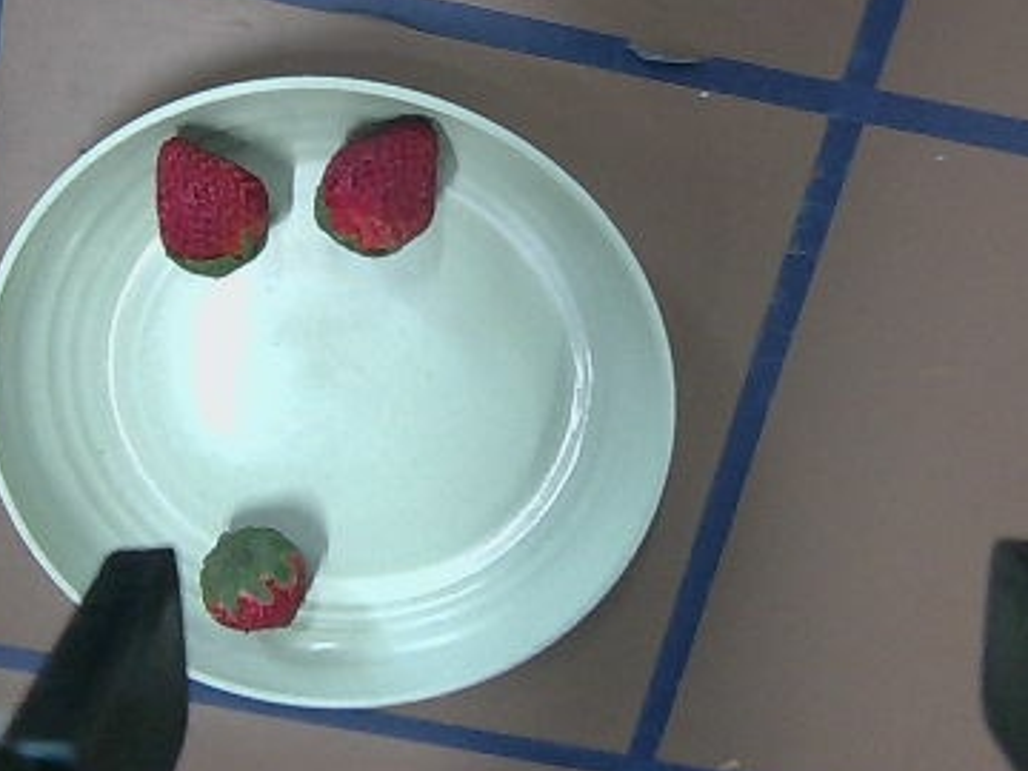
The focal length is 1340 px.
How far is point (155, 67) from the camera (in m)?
0.368
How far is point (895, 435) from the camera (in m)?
0.402
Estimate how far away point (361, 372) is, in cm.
39.2
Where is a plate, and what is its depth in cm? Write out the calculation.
Location: (606, 424)
Opposite edges: (39, 201), (618, 578)
Size in pixels = √((618 - 39)² + (578 - 201)²) = 691 px
True size ≈ 19.6 cm
Distance from the camera = focal length · true size / size in pixels = 1340 · 19.6 / 691 = 38.0 cm
